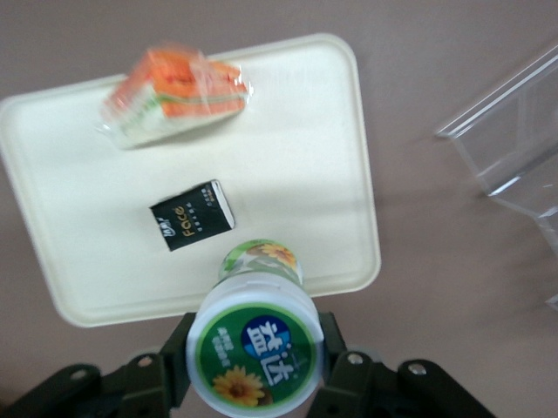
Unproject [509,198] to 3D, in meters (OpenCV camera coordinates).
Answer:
(0.239, -0.012, 0.351)

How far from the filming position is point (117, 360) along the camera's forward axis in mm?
417

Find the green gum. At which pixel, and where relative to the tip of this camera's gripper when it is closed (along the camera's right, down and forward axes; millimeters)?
(256, 348), offset (0, -2, -33)

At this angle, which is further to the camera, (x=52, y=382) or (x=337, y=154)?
(x=337, y=154)

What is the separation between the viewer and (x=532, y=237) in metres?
0.36

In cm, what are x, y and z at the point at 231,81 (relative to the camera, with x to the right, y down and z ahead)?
(-4.9, -12.3, 32.0)

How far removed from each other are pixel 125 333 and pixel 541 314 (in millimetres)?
488

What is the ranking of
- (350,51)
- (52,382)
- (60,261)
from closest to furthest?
(52,382), (350,51), (60,261)

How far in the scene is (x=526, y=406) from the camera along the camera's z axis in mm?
403

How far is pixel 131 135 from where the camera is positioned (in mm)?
326

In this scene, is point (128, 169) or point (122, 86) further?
point (128, 169)

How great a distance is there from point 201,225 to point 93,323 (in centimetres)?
20.4

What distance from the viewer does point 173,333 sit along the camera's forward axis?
0.13 meters

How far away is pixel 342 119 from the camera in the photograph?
0.34 metres

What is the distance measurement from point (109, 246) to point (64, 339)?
144 millimetres

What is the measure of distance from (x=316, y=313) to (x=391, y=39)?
0.969 feet

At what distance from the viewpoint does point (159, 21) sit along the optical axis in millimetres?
330

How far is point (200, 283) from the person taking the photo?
0.39 meters
